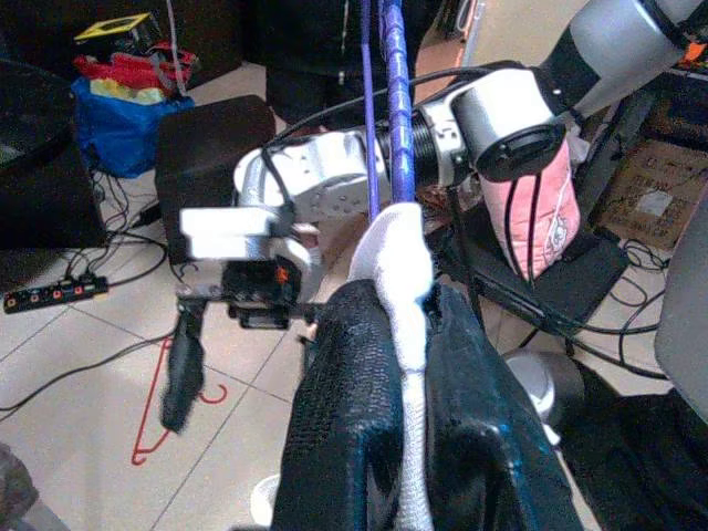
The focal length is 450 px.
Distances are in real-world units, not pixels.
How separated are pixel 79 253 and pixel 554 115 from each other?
53.48 inches

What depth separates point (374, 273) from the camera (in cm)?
8.0

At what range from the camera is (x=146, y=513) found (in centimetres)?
85.7

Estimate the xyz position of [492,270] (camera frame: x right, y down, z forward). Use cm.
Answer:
(27.7, 0.6, 90.8)

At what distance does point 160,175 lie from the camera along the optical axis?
3.709ft

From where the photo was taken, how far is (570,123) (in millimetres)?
315

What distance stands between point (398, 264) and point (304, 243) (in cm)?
25.8

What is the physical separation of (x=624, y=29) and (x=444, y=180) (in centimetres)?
14.4

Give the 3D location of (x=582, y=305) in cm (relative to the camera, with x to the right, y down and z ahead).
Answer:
(46.6, 7.9, 91.9)

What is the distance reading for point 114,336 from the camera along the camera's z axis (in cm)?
111.0

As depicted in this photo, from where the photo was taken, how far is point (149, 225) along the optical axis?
1.425 metres

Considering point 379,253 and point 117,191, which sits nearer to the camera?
point 379,253

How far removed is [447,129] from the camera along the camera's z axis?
32.8cm

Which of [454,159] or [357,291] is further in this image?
[454,159]

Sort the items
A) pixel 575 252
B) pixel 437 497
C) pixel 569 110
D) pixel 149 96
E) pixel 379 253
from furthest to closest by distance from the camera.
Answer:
1. pixel 149 96
2. pixel 575 252
3. pixel 569 110
4. pixel 379 253
5. pixel 437 497

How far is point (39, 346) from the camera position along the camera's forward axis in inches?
41.44

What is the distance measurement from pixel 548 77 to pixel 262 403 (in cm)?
93.0

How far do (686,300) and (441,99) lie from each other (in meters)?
0.211

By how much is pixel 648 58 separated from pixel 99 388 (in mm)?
1132

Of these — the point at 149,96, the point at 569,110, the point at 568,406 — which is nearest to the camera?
the point at 569,110

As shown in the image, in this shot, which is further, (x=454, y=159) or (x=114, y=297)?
(x=114, y=297)

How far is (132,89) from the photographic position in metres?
1.474

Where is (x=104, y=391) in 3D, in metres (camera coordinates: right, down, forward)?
(-0.568, 0.278, 1.005)
